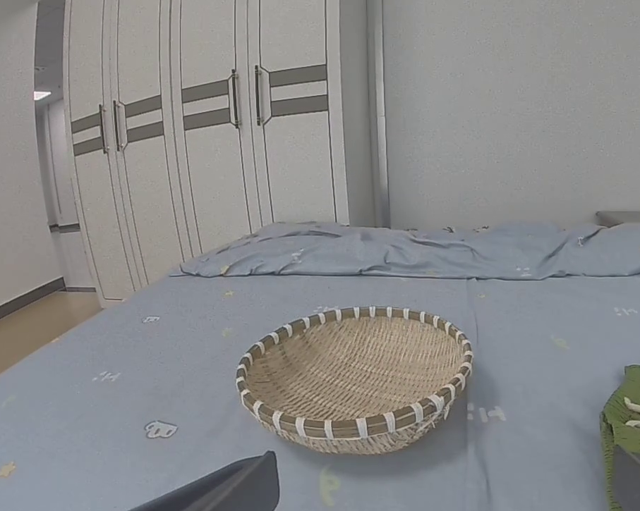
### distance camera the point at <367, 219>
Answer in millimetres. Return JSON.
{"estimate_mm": 1772}

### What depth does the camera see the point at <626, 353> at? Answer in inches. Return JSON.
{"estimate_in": 16.2}

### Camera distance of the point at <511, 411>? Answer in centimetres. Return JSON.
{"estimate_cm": 36.7}

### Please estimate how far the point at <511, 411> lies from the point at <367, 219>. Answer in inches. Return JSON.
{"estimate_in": 57.1}

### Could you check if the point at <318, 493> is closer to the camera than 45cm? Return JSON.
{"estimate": true}

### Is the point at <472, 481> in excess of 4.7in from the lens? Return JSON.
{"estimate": true}

